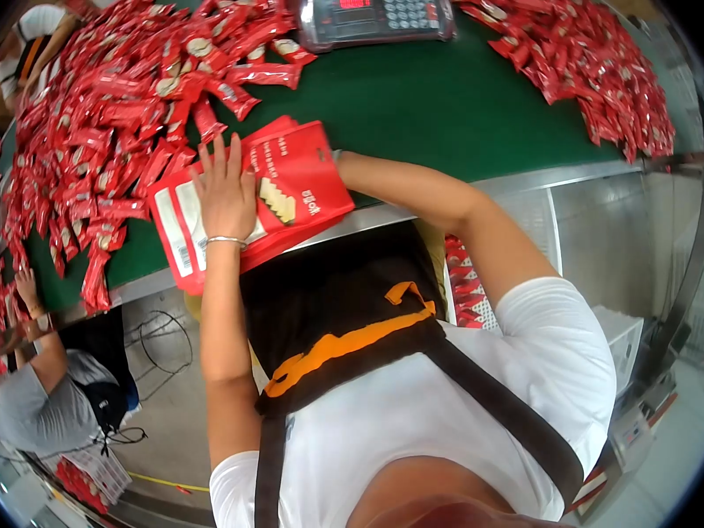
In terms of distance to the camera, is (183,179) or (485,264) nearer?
(485,264)

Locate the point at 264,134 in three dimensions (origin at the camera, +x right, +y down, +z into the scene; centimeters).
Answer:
(-13.8, -20.8, 38.3)

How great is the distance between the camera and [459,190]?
0.324 meters

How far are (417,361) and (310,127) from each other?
12.29 inches

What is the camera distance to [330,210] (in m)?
0.391

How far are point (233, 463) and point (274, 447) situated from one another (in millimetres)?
69

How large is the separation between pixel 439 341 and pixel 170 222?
45.3 centimetres

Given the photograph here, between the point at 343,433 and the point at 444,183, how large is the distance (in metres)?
0.311

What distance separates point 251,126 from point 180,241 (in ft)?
0.783

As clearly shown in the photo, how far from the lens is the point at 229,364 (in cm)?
33.0

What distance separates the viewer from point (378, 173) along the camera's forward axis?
0.346m

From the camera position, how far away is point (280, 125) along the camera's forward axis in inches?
15.45

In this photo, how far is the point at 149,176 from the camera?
38.5 cm

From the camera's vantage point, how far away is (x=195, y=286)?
0.405 m

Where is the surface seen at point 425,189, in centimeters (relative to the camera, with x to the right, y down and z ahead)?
(9.6, -9.6, 33.5)

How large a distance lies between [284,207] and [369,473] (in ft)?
1.107

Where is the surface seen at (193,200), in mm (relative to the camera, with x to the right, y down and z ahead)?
(-267, -108, 392)

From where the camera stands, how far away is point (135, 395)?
0.678 metres

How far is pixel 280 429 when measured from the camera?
8.88 inches
